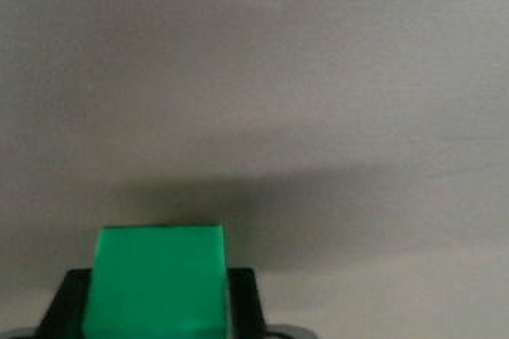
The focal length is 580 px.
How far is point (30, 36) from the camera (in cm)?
14.0
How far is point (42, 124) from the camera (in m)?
0.152
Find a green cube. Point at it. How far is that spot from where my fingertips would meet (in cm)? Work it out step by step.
Where the fingertips would meet: pixel (160, 299), depth: about 16.4 cm
Green cube: pixel (157, 310), depth: about 13.8 cm
Forward = object depth - fingertip depth = 13.8 - 16.4 = -2.6 cm
Right of the fingertips: about 0.1 cm
Down from the fingertips: about -0.7 cm
Total distance = sqrt(forward^2 + right^2 + down^2) = sqrt((-2.6)^2 + 0.1^2 + (-0.7)^2) = 2.7 cm
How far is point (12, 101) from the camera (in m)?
0.148
